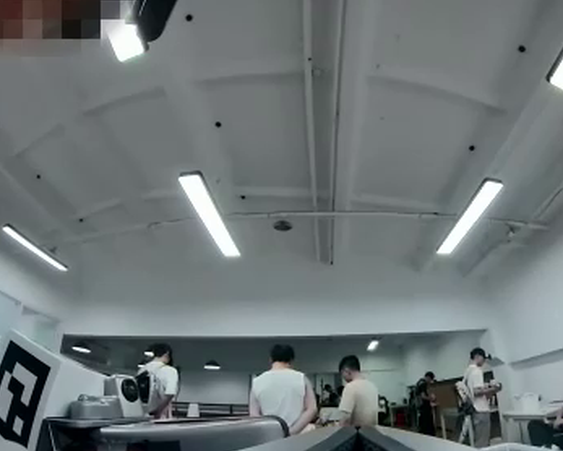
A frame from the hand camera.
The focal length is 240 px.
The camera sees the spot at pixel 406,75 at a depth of 1.74 m.
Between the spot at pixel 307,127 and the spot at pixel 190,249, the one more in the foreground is the spot at pixel 307,127.
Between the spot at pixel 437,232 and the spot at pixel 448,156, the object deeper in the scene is the spot at pixel 437,232.
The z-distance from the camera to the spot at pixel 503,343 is 2.47 m.
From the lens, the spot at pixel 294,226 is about 3.52 m away.
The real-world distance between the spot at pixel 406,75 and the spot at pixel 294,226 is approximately 2.28 m.
